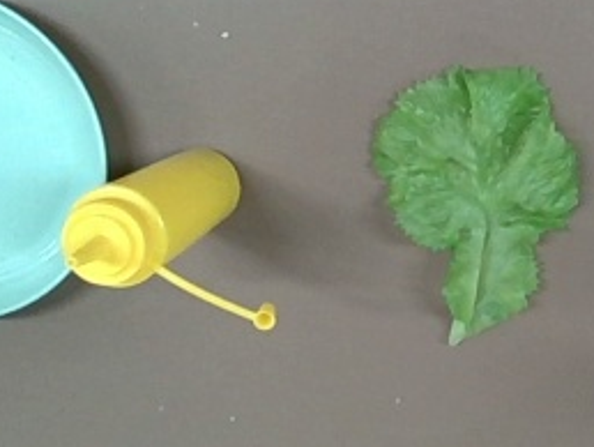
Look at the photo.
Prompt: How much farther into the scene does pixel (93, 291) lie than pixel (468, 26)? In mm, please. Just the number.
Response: 81

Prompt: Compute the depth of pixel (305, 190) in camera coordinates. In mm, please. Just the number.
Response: 548

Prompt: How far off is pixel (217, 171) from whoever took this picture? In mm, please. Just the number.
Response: 526

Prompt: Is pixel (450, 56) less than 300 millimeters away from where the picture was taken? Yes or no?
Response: No

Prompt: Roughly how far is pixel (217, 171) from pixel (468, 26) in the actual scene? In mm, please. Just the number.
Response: 167

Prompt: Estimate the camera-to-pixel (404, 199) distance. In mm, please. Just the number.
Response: 524

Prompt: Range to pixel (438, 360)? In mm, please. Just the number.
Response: 557

